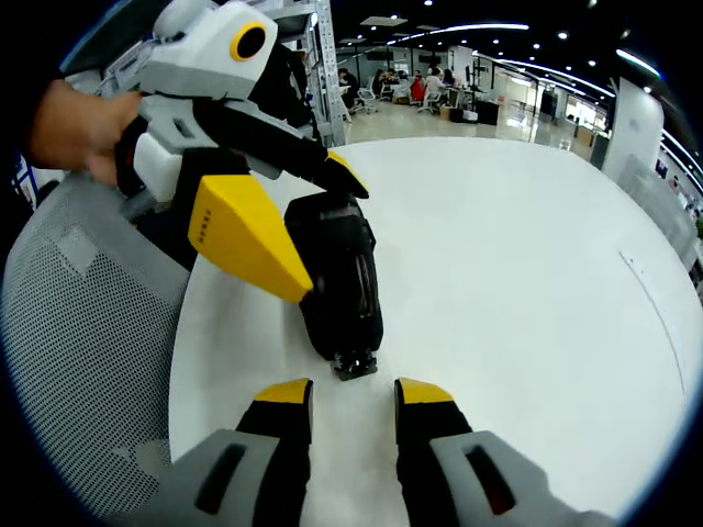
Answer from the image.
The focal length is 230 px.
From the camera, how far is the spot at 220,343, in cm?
15.4 cm
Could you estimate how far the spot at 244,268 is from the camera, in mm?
69 mm
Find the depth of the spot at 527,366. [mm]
114 mm
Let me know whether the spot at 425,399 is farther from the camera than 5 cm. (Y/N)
Y
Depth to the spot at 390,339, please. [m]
0.145 m
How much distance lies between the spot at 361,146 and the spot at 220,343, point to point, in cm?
37.3 cm
